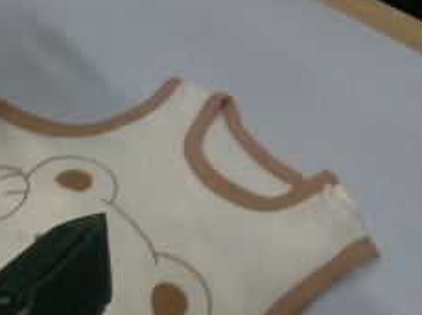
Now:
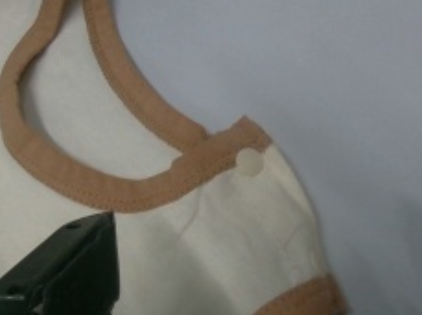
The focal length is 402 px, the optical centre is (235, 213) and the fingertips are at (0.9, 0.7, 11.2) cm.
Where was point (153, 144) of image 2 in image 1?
[276, 181]
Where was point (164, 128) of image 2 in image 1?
[280, 174]
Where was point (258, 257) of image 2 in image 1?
[338, 229]
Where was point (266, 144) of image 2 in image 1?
[336, 182]
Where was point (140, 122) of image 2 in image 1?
[267, 170]
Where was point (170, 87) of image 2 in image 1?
[280, 155]
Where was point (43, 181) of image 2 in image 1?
[221, 195]
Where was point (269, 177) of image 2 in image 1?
[339, 197]
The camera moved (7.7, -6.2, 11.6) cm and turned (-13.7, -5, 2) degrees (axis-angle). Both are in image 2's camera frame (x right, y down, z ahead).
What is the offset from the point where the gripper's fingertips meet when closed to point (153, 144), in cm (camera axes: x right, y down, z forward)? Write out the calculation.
In image 1: (276, 181)
Lens distortion: small
Corrected for the turn = (276, 181) rotated by (13.7, 5, -2) degrees = (312, 77)
Shift in x = 312 − 153 = 159 px
Pixels from centre = 312 − 235 = 77 px
Depth = (focal length × move right − pixels from centre × move ahead) / shift = (402 × 7.7 − 77 × 11.6) / 159 = (3095.4 − 893.2) / 159 = 2202.2 / 159 = 13.9 cm
Right of the camera = (x − centre x) × depth / focal length = (153 − 235) × 13.9 / 402 = -2.8 cm
Down from the camera = (y − centre y) × depth / focal length = (144 − 213) × 13.9 / 402 = -2.4 cm
Offset = (right, down, depth) − fingertips = (-2.8, -2.4, 13.9) − (0.9, 0.7, 11.2) = (-3.7, -3.1, 2.7) cm
Would closing now pinch that exact spot? no
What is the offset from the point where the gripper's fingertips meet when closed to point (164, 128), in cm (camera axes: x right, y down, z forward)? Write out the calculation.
In image 1: (280, 174)
Lens distortion: small
Corrected for the turn = (280, 174) rotated by (13.7, 5, -2) degrees = (316, 69)
Shift in x = 316 − 164 = 152 px
Pixels from centre = 316 − 235 = 81 px
Depth = (focal length × move right − pixels from centre × move ahead) / shift = (402 × 7.7 − 81 × 11.6) / 152 = (3095.4 − 939.6) / 152 = 2155.8 / 152 = 14.2 cm
Right of the camera = (x − centre x) × depth / focal length = (164 − 235) × 14.2 / 402 = -2.5 cm
Down from the camera = (y − centre y) × depth / focal length = (128 − 213) × 14.2 / 402 = -3.0 cm
Offset = (right, down, depth) − fingertips = (-2.5, -3.0, 14.2) − (0.9, 0.7, 11.2) = (-3.4, -3.7, 3.0) cm
Would closing now pinch that exact spot? no
